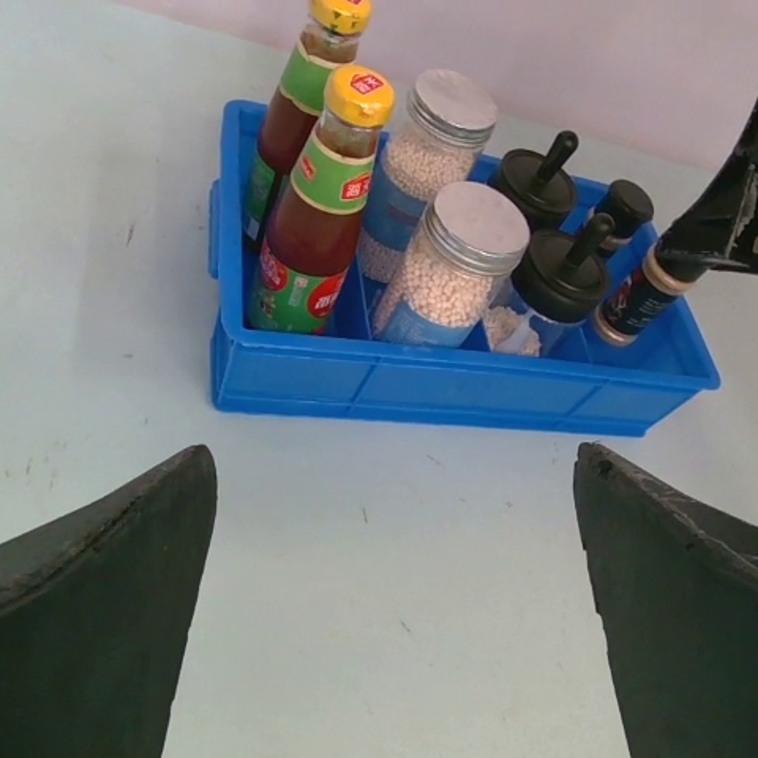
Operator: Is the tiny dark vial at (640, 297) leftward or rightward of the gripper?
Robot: Right.
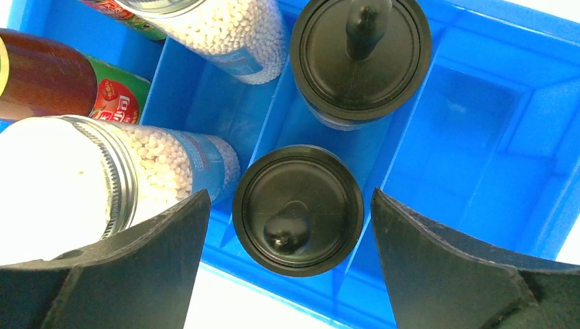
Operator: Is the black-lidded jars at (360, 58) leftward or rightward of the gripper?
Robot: Right.
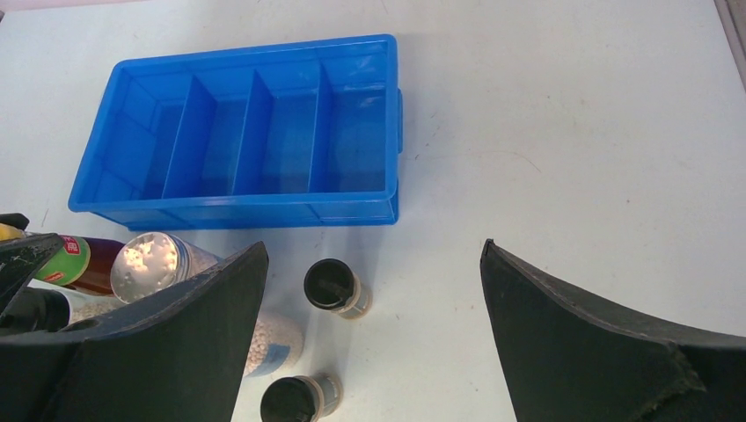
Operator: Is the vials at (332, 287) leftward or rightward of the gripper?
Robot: Left.
